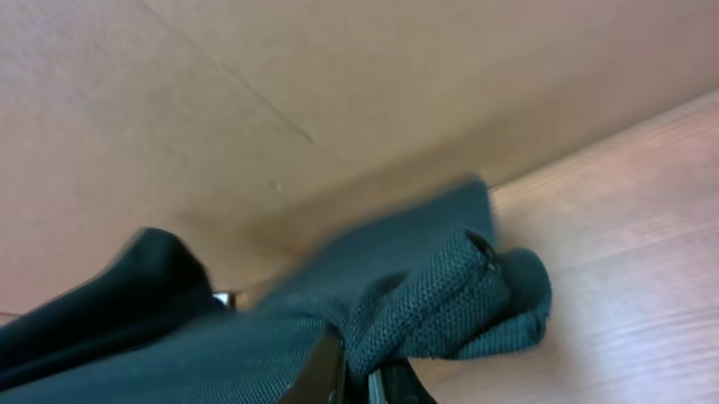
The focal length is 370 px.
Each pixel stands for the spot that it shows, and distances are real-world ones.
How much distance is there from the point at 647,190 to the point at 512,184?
18.0 centimetres

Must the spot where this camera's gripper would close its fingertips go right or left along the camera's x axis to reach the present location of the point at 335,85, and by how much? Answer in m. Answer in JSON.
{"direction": "left", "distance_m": 0.024}

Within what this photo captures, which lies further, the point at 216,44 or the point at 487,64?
the point at 487,64

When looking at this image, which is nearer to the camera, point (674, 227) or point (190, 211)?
point (674, 227)

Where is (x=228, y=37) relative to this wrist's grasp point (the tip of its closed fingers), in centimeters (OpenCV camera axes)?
(-12.8, -19.9, 26.9)

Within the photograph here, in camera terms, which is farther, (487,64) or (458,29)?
(487,64)

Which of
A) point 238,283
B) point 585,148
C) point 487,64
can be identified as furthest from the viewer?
point 238,283

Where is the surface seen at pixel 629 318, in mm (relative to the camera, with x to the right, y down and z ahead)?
(332, 143, 438)

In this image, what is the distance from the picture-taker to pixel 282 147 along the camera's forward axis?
496mm

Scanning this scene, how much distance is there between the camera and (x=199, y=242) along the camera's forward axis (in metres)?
0.659

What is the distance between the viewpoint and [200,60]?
1.240ft

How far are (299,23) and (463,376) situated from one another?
50.1cm

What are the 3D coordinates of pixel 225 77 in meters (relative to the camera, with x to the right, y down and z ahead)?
(-0.144, -0.135, 0.399)

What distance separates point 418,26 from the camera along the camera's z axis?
0.378m

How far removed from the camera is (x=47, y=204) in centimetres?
52.0

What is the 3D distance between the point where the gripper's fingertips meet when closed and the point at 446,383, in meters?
0.505

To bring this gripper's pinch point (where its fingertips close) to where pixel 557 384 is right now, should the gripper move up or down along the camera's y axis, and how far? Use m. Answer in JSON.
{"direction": "down", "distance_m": 0.194}

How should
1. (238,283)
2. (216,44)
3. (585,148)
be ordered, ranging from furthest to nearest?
(238,283) → (585,148) → (216,44)

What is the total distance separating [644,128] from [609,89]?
113mm

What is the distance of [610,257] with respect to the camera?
47.9 centimetres

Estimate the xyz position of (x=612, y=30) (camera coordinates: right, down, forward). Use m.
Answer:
(0.289, -0.191, 0.406)

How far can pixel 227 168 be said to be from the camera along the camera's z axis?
512 millimetres

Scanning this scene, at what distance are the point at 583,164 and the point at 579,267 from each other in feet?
0.546

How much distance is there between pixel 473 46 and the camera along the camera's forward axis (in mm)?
405

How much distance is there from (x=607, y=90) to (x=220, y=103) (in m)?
0.493

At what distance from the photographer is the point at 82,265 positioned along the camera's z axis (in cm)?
67.0

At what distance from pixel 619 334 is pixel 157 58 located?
0.609m
